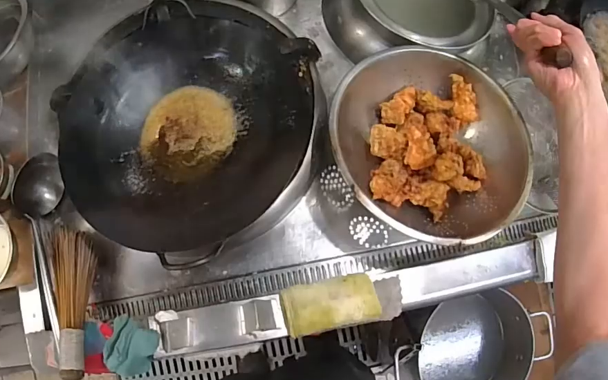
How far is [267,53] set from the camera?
2.471 feet

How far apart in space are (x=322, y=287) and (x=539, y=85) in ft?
1.55

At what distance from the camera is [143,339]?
0.66 meters

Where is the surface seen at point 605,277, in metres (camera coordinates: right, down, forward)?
(0.303, 0.072, 0.340)

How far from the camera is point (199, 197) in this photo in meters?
0.73

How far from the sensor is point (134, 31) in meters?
0.73

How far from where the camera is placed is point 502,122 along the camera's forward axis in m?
0.75

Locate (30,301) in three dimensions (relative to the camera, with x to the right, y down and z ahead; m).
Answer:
(-0.554, 0.212, 0.711)

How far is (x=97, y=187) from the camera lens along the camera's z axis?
0.67 m

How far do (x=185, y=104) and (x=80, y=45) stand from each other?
37.4 cm

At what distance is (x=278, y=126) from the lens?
713 mm

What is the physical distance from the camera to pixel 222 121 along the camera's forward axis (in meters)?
0.79

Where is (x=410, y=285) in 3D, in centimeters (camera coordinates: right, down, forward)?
(19.7, 16.9, 74.9)

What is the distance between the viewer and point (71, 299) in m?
0.69
